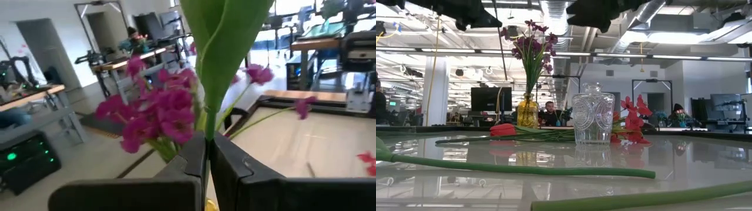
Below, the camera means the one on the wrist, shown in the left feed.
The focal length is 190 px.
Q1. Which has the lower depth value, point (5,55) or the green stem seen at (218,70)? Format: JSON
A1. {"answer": "green stem seen at (218,70)"}

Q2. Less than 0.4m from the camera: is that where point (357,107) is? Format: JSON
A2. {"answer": false}

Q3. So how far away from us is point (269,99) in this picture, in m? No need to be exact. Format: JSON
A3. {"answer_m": 0.78}

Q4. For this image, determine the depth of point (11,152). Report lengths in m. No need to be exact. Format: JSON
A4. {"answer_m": 1.85}

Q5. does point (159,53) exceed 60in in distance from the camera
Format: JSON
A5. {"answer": true}

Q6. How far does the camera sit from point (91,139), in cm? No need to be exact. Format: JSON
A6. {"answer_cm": 257}

